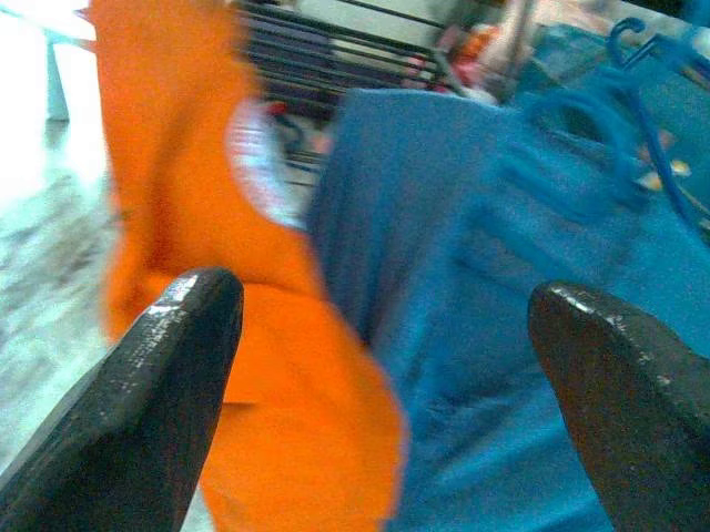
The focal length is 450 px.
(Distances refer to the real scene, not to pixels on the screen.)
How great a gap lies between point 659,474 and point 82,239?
43.91 inches

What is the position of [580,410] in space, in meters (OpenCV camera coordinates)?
(0.041, 0.027, 0.081)

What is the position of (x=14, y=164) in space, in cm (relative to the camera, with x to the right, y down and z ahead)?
(-82.4, -24.1, 106.1)

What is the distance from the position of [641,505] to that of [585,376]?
21 mm

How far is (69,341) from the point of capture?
0.806 m

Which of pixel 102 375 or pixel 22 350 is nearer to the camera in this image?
pixel 102 375

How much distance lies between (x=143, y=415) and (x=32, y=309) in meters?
0.966

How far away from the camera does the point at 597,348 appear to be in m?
0.076

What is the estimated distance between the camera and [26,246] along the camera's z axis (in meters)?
0.918

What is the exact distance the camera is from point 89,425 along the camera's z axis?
56mm

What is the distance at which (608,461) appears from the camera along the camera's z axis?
7.4 cm

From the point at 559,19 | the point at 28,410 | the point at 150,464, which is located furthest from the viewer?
the point at 559,19

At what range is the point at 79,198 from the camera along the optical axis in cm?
104.6

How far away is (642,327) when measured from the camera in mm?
73

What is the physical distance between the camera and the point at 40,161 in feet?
3.589

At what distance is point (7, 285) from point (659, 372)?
106.2cm

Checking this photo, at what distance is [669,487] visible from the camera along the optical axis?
6.1 centimetres

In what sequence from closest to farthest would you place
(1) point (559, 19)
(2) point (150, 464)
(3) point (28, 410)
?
(2) point (150, 464) < (3) point (28, 410) < (1) point (559, 19)

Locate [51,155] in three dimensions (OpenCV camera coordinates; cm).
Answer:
(-77.5, -27.6, 111.8)

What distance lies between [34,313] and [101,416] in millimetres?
961

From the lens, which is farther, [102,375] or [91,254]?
[91,254]

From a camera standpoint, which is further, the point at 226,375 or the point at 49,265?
the point at 49,265
